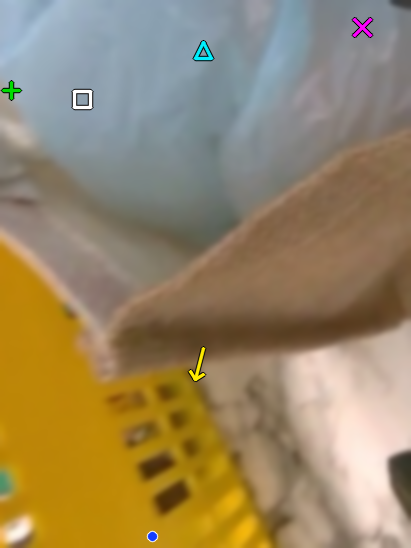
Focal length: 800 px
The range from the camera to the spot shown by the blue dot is 0.318 m.
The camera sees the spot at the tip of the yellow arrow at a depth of 0.447 m.
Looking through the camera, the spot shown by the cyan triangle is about 0.193 m away.
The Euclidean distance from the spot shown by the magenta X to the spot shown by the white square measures 0.074 m.
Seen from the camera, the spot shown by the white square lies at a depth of 0.208 m.
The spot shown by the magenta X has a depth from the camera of 0.181 m.
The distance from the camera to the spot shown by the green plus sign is 0.216 m.
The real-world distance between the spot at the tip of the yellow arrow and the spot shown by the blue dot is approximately 0.137 m.
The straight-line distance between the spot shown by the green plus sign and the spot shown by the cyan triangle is 0.056 m.
